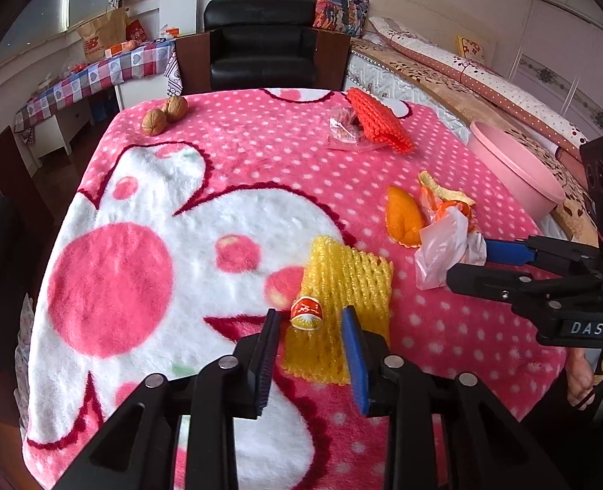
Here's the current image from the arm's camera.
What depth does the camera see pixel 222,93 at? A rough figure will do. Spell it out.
thirty centimetres
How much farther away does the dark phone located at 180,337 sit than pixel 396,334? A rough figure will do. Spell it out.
not in view
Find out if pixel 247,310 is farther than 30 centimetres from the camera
nope
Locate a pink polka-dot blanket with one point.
237,152
